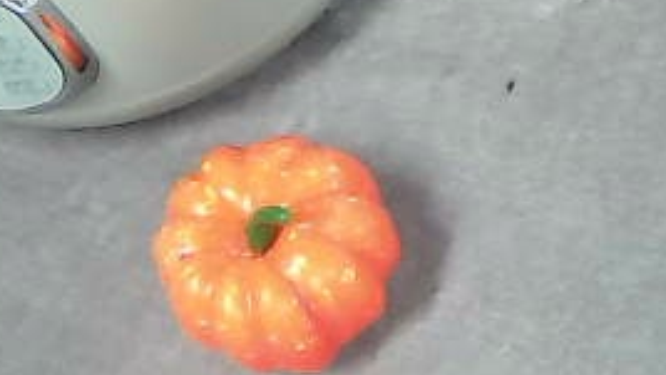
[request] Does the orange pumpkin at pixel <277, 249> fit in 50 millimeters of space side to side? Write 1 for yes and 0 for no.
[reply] 0
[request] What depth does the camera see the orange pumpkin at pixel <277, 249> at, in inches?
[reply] 14.3 inches
